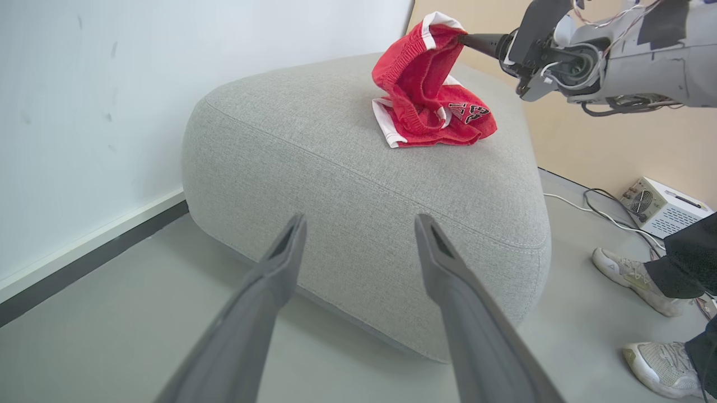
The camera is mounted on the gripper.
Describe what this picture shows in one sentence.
A robot arm grips a red cloth item with white edging on top of a grey upholstered seat, while another gripper's two fingers reach in from the bottom and a person's shoes are visible at the right.

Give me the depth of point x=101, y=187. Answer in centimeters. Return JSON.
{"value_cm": 41.4}

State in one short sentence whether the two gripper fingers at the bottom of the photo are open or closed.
The two gripper fingers are open.

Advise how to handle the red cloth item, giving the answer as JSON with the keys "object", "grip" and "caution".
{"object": "red cloth item with white edging", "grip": "pinch a fold or edge of the fabric between the fingertips", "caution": "lift slowly and avoid pulling hard, so the fabric doesn't slip or stretch"}

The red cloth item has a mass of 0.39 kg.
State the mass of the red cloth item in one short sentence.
The red cloth item has a mass of 0.39 kg.

